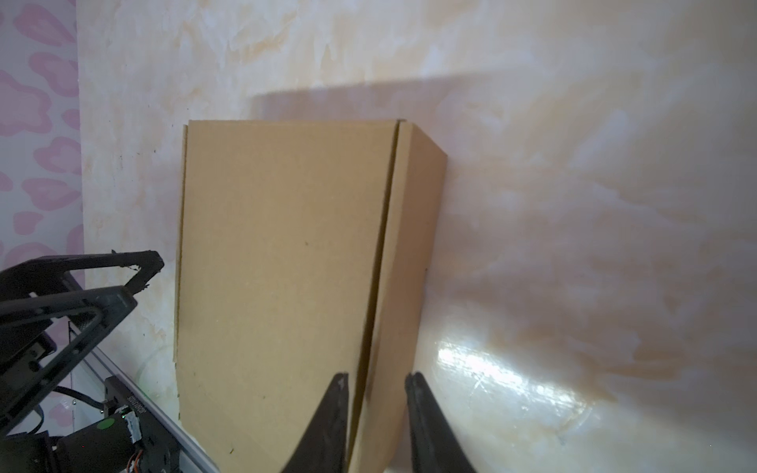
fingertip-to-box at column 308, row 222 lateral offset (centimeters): left: 2.7
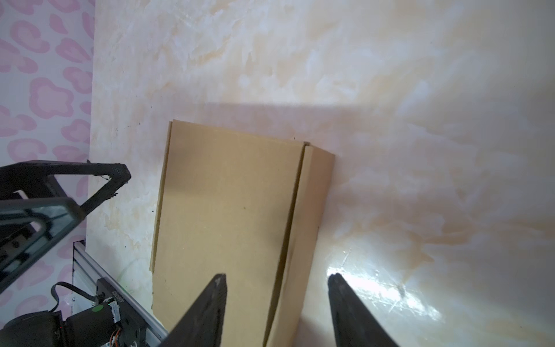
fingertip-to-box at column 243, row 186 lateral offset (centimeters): left: 2.1
